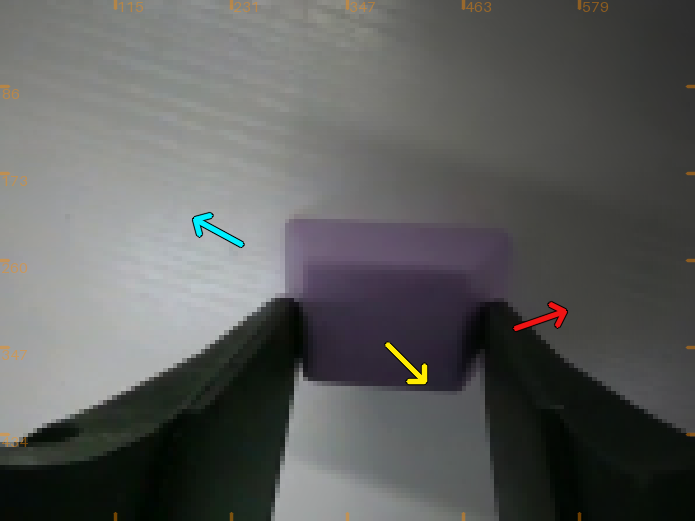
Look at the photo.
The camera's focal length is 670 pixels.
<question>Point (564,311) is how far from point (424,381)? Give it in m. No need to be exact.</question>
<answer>0.04 metres</answer>
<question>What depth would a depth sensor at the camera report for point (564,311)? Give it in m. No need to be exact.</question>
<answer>0.16 metres</answer>
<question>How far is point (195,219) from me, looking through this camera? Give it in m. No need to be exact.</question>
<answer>0.16 metres</answer>
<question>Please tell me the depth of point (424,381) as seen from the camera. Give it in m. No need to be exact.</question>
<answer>0.15 metres</answer>
